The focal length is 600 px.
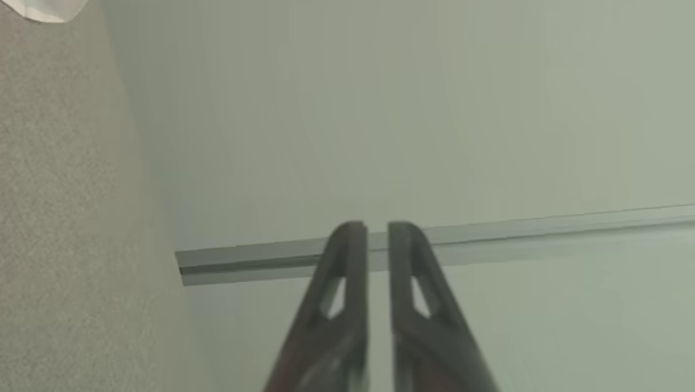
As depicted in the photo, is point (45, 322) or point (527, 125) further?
point (527, 125)

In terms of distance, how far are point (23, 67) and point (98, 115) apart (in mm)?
88

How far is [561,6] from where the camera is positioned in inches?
24.67

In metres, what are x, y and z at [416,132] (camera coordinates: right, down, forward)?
(0.080, -0.076, 0.714)

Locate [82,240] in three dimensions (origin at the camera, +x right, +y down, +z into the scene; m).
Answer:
(-0.137, 0.022, 0.321)

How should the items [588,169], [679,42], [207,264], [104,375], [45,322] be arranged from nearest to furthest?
[45,322] < [104,375] < [679,42] < [588,169] < [207,264]

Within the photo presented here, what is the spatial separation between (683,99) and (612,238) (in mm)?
193

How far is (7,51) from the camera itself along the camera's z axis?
26.7cm

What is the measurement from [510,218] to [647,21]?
285 mm

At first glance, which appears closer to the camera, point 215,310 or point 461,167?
point 461,167

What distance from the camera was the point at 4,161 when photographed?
256mm

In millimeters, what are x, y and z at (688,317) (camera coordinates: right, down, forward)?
(460, 165, 799)

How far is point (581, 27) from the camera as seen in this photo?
632mm

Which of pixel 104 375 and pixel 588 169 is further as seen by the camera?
pixel 588 169

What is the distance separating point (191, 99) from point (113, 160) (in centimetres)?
36.5

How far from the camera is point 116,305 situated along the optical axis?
0.36 meters

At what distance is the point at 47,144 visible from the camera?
0.29 meters

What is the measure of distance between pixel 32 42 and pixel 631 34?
584 mm

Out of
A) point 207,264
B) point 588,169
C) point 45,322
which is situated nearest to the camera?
point 45,322

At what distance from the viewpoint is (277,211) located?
0.81 m

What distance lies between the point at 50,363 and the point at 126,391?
0.292 ft

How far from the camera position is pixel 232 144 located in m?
0.76

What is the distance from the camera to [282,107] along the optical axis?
0.73m
